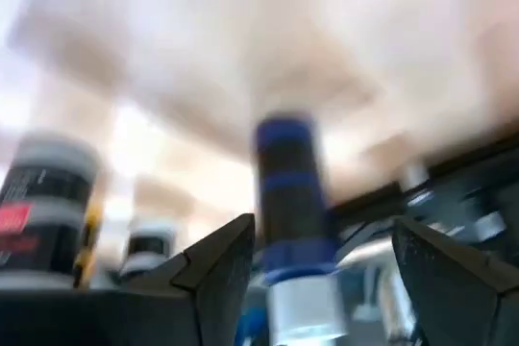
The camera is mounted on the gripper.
Query: Suppose each object is pasted where the other one was. Is the blue-banded bottle at (294,232) now to the left or right of the dark-labelled bottle at (41,207)?
Options: left | right
Result: left
Query: If the blue-banded bottle at (294,232) were pushed straight away from the dark-labelled bottle at (41,207), which way would it move from the camera's view, right or left?
Options: left | right
Result: right
